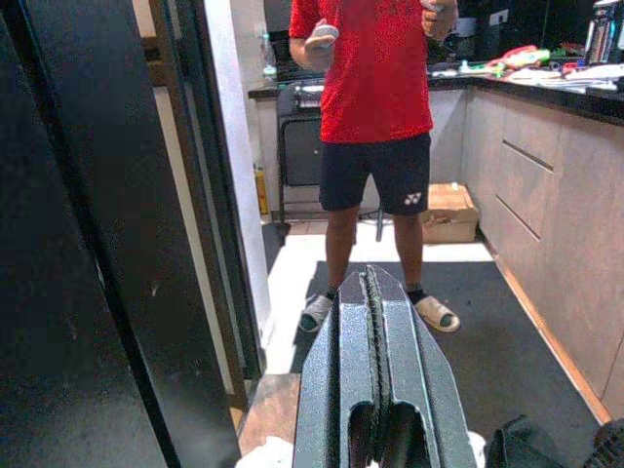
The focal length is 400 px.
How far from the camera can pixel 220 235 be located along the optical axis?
1.062 m

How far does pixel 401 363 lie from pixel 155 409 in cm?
24.4

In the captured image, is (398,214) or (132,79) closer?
(132,79)

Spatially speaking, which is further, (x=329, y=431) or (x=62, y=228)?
(x=62, y=228)

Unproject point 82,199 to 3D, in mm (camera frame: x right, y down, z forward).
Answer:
(-117, -19, 198)

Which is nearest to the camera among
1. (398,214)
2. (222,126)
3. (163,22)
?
(163,22)

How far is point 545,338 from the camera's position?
131.1 cm

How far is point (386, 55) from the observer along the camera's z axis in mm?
1071

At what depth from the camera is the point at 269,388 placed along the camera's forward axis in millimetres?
1230

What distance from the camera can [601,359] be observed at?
40.65 inches

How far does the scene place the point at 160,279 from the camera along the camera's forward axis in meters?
0.280

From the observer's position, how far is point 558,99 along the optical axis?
116.6 centimetres

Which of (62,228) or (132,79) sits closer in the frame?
(62,228)

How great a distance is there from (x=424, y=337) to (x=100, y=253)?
7.52 inches

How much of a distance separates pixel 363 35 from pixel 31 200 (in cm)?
106.0

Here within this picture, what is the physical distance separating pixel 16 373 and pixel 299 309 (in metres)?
1.448

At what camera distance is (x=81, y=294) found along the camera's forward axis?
0.642ft

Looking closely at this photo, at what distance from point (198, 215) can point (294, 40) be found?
610 mm

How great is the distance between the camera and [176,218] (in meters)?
0.311

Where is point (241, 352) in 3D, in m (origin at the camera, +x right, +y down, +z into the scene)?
(-0.230, 0.351, 1.215)

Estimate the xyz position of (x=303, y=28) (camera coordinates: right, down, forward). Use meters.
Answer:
(-0.038, -0.604, 1.143)

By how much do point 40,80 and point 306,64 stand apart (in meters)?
1.030

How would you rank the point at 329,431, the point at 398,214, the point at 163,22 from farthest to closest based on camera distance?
1. the point at 398,214
2. the point at 163,22
3. the point at 329,431
